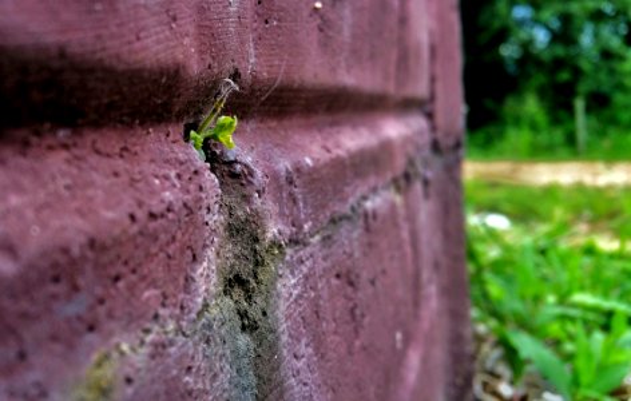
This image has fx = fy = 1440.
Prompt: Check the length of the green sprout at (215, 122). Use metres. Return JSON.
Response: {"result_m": 0.025}

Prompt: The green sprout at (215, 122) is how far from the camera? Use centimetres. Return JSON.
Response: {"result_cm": 45.4}

